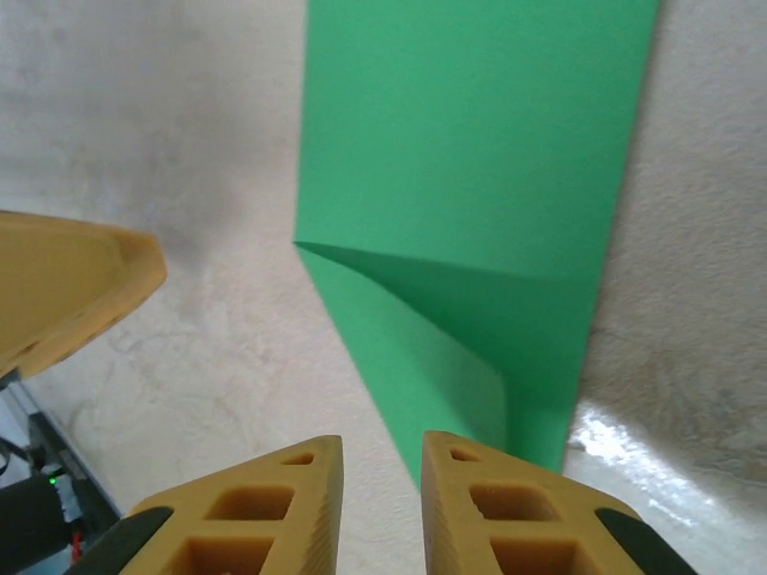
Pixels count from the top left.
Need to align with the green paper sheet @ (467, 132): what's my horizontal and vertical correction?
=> 2.0 cm right, 5.4 cm up
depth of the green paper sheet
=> About 11.4 cm
